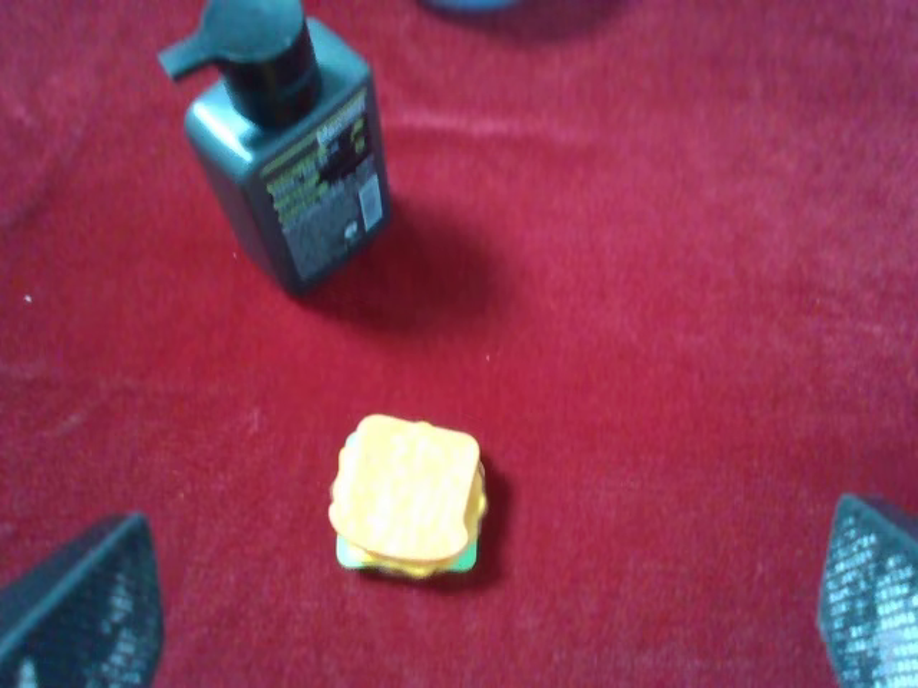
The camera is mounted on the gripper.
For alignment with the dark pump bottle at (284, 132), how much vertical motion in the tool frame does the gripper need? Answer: 3.0 cm up
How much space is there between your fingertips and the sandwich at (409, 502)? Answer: 20.3 cm
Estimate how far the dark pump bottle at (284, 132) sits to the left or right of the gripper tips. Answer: 6.2 cm to the left
